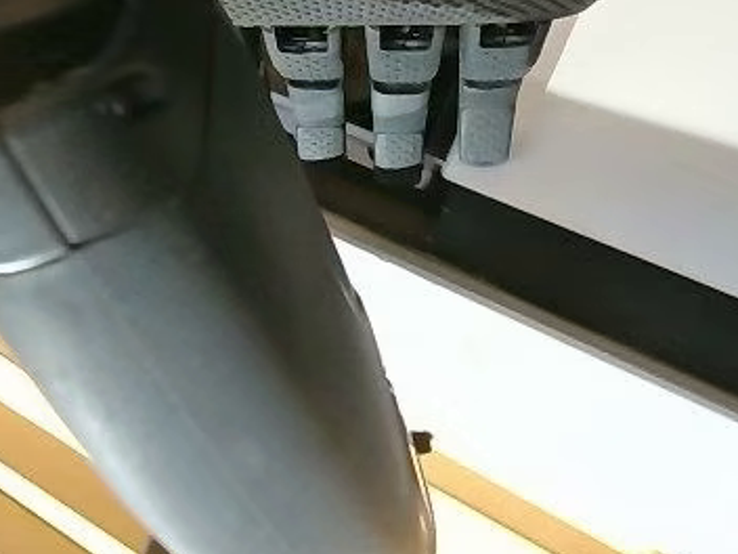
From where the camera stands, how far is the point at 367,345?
0.265 ft

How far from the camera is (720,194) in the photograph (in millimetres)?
206

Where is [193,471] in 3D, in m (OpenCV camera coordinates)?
(-0.019, 0.021, 0.067)

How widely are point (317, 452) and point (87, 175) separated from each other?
1.53 inches

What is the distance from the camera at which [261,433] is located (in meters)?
0.067

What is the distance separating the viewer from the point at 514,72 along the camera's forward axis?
149 mm

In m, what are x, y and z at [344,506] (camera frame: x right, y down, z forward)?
(-0.003, 0.028, 0.077)

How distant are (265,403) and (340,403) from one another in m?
0.011

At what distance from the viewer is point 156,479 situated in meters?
0.067

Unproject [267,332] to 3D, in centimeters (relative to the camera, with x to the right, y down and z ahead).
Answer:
(-1.1, 0.6, 6.5)

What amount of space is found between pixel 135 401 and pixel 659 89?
19.5cm

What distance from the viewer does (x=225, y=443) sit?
0.066 meters

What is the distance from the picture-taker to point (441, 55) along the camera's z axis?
17.4cm

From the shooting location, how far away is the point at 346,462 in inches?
2.99

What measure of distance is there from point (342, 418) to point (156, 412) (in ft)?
0.072

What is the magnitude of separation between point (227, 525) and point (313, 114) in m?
0.125

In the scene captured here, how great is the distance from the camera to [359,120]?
190 mm
